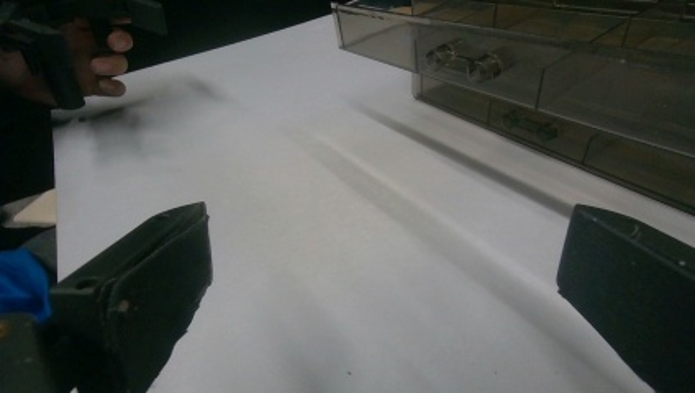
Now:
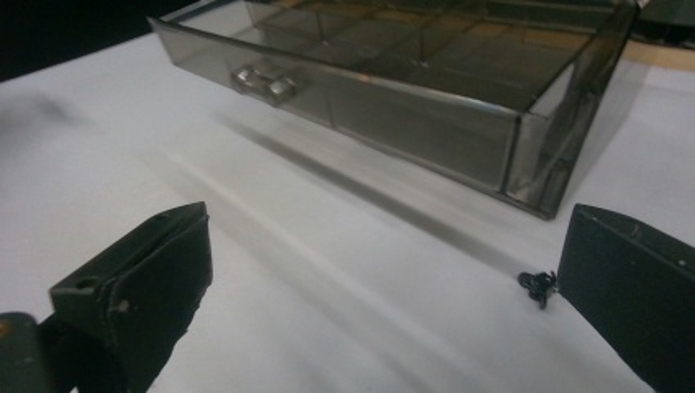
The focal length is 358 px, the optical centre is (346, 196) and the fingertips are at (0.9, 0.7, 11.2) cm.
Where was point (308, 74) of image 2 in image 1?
[513, 54]
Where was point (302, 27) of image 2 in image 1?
[470, 20]
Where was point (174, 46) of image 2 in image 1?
[348, 29]
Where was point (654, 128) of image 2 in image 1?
out of view
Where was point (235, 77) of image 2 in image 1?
[431, 55]
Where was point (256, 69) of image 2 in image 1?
[452, 49]
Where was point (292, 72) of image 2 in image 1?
[496, 52]
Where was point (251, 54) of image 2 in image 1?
[451, 34]
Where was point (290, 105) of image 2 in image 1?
[489, 85]
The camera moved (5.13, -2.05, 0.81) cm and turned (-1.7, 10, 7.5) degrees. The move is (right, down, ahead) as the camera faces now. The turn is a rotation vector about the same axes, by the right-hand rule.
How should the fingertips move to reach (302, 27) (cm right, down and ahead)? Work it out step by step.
Match in image 1: (470, 20)
Lens distortion: small
Without the rotation = (470, 20) rotated by (1.7, -10, -7.5) degrees = (381, 3)
Disparity in x = 381 - 302 = 79 px
Pixels from centre = 381 - 346 = 35 px
Depth = (focal length * move right - pixels from centre * move ahead) / disparity = (358 * 5.13 - 35 * 0.81) / 79 = (1836.54 - 28.35) / 79 = 1808.19 / 79 = 22.9 cm
Right of the camera = (x - centre x) * depth / focal length = (302 - 346) * 22.9 / 358 = -2.8 cm
Down from the camera = (y - centre y) * depth / focal length = (27 - 196) * 22.9 / 358 = -10.8 cm
Offset = (right, down, depth) - fingertips = (-2.8, -10.8, 22.9) - (0.9, 0.7, 11.2) = (-3.7, -11.5, 11.7) cm
If I closed now, would that point be between the fingertips? no
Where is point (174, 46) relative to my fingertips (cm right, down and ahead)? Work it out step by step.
Match in image 1: (348, 29)
Lens distortion: small
Without the rotation = (348, 29) rotated by (1.7, -10, -7.5) degrees = (261, 18)
Disparity in x = 261 - 174 = 87 px
Pixels from centre = 261 - 346 = -85 px
Depth = (focal length * move right - pixels from centre * move ahead) / disparity = (358 * 5.13 - (-85) * 0.81) / 87 = (1836.54 - (-68.85)) / 87 = 1905.39 / 87 = 21.9 cm
Right of the camera ~ -10.7 cm
Down from the camera ~ -9.3 cm
Offset = (right, down, depth) - fingertips = (-10.7, -9.3, 21.9) - (0.9, 0.7, 11.2) = (-11.6, -10.0, 10.7) cm
If I closed now, would that point be between the fingertips? no
